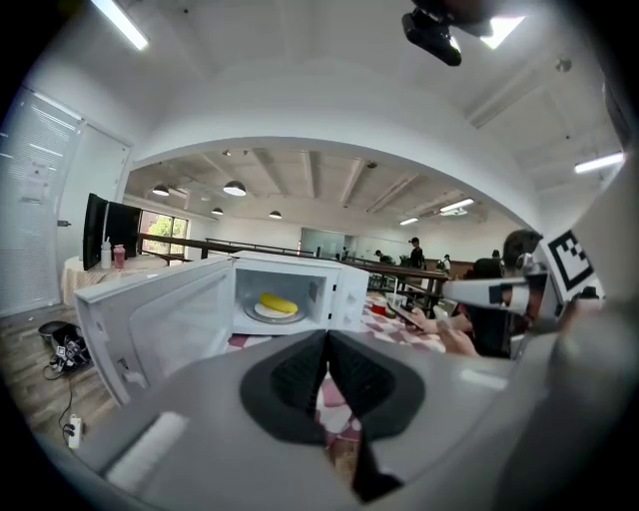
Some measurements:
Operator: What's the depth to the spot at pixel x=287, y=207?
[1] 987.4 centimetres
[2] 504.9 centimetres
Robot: [2]
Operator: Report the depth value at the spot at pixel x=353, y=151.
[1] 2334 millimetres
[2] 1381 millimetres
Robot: [2]
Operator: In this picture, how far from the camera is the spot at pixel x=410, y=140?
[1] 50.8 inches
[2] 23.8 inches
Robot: [1]
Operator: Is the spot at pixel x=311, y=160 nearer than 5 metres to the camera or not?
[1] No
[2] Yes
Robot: [2]
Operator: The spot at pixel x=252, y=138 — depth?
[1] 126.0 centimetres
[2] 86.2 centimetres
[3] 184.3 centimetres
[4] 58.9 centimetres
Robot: [1]
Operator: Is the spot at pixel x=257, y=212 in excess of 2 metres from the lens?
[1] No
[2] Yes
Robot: [2]
